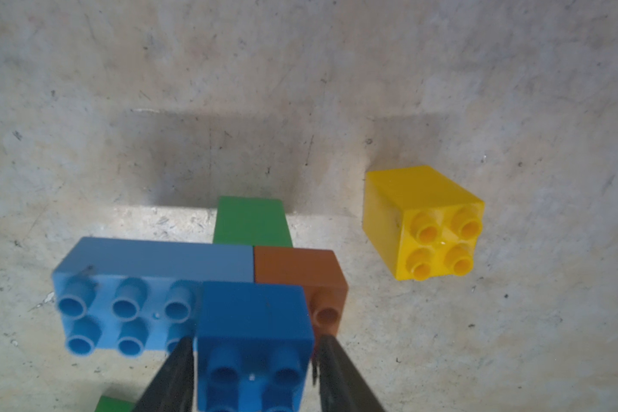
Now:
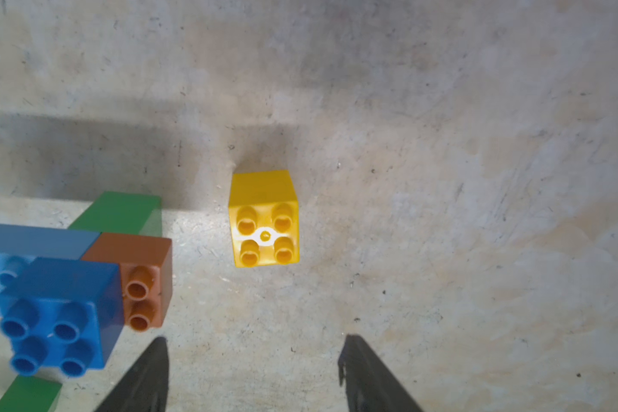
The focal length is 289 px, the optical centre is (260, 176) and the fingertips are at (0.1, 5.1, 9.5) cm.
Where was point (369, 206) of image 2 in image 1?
[508, 203]
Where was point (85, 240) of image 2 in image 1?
[246, 256]
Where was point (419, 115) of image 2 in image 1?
[583, 100]
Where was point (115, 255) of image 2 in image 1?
[290, 274]
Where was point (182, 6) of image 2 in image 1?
out of view
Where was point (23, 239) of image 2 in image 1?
[181, 259]
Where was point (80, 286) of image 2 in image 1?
[289, 320]
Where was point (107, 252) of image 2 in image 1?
[278, 272]
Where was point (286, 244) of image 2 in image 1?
[465, 252]
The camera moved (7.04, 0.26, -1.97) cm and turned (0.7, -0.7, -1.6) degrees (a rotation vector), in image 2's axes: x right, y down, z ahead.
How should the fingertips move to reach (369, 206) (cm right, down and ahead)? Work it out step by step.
Match in image 1: (508, 203)
Lens distortion: small
With the camera's turn undone = (508, 203) rotated by (-0.7, 0.7, 1.6) degrees = (514, 214)
Shift in x = 514 - 369 = 145 px
Pixels from centre = 514 - 260 = 254 px
Depth = (focal length * move right - pixels from centre * move ahead) / shift = (289 * 7.04 - 254 * (-1.97)) / 145 = (2034.56 - (-500.38)) / 145 = 2534.94 / 145 = 17.5 cm
Right of the camera: about 6.6 cm
Down from the camera: about 1.6 cm
Offset = (right, down, depth) - fingertips = (6.6, 1.6, 17.5) - (0.1, 5.1, 9.5) = (6.5, -3.5, 8.0) cm
Would closing now pinch that exact spot? no
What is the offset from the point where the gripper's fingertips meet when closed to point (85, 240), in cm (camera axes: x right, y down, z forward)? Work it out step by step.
Match in image 1: (246, 256)
Lens distortion: small
With the camera's turn undone = (246, 256) rotated by (-0.7, 0.7, 1.6) degrees = (247, 259)
Shift in x = 247 - 85 = 162 px
Pixels from centre = 247 - 260 = -13 px
Depth = (focal length * move right - pixels from centre * move ahead) / shift = (289 * 7.04 - (-13) * (-1.97)) / 162 = (2034.56 - 25.61) / 162 = 2008.95 / 162 = 12.4 cm
Right of the camera: about -7.5 cm
Down from the camera: about 2.5 cm
Offset = (right, down, depth) - fingertips = (-7.5, 2.5, 12.4) - (0.1, 5.1, 9.5) = (-7.6, -2.6, 2.9) cm
Would closing now pinch that exact spot? no
